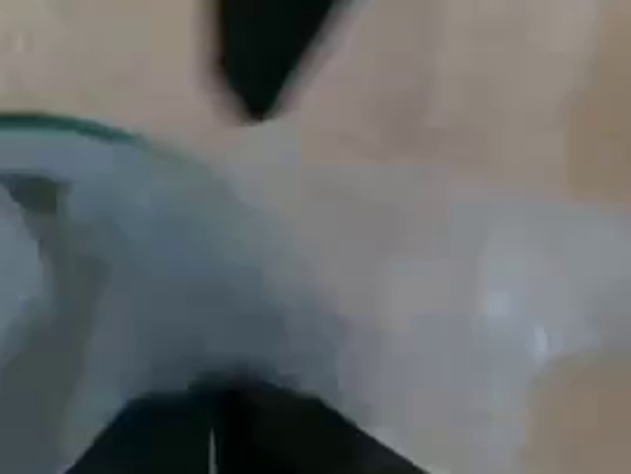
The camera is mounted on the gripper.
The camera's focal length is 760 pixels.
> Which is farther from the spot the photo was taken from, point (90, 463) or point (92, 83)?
point (92, 83)
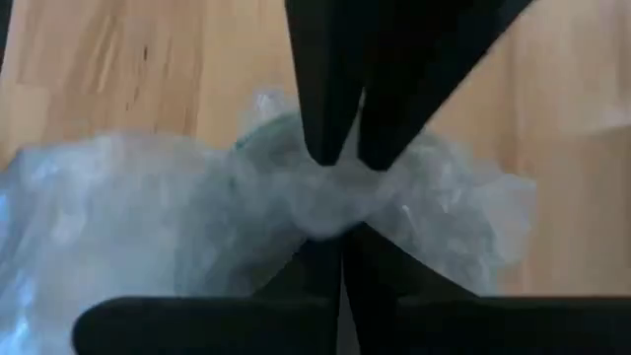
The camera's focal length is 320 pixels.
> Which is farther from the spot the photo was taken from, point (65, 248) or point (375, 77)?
point (65, 248)
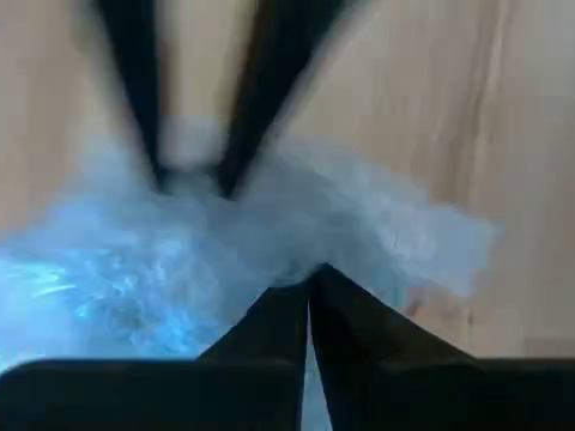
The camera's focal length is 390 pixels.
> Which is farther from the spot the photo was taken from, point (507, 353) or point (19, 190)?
point (507, 353)
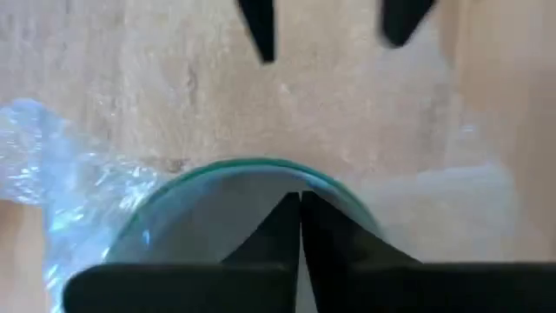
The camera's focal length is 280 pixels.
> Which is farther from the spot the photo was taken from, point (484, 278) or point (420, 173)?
point (420, 173)
